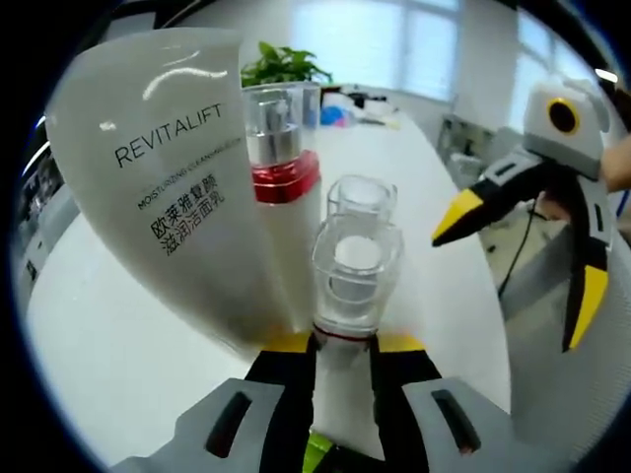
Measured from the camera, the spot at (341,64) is 1456 mm away.
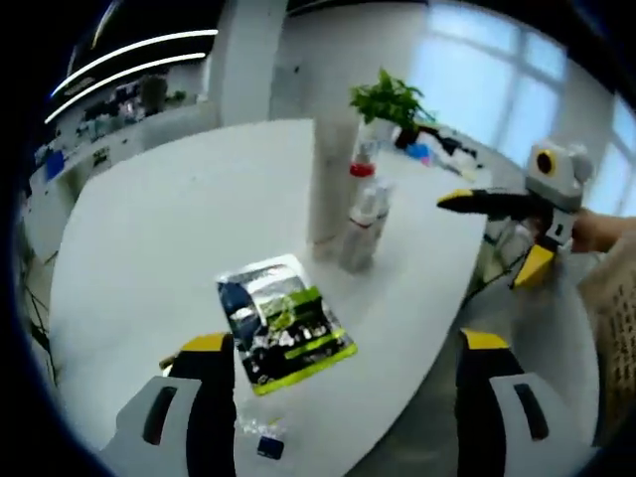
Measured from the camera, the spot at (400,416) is 153 mm away.
